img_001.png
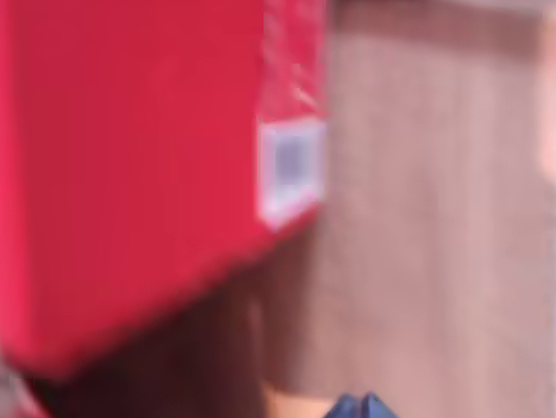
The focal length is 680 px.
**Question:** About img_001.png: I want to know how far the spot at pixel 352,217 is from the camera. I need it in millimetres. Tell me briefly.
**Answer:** The camera is 187 millimetres from the spot at pixel 352,217.

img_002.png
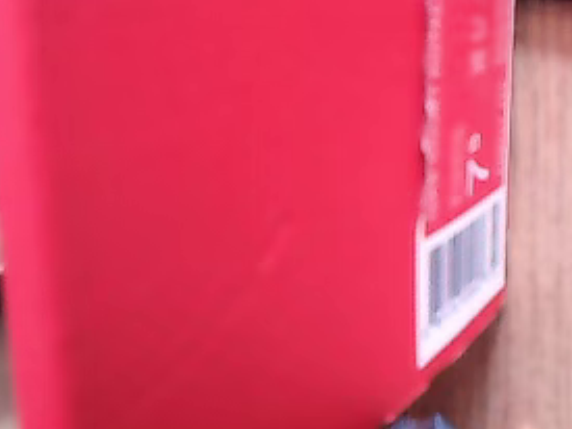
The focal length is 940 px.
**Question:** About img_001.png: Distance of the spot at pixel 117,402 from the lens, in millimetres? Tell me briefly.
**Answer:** The spot at pixel 117,402 sits about 227 millimetres away.

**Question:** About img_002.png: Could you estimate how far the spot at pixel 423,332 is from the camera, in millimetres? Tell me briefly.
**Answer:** Around 139 millimetres.

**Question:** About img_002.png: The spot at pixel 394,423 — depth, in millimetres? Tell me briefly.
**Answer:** Roughly 130 millimetres from the viewpoint.

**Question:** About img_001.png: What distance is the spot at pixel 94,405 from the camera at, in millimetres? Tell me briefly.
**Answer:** It's about 230 millimetres away.

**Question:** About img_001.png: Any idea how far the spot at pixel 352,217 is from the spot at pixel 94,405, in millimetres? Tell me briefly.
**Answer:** About 112 millimetres apart.

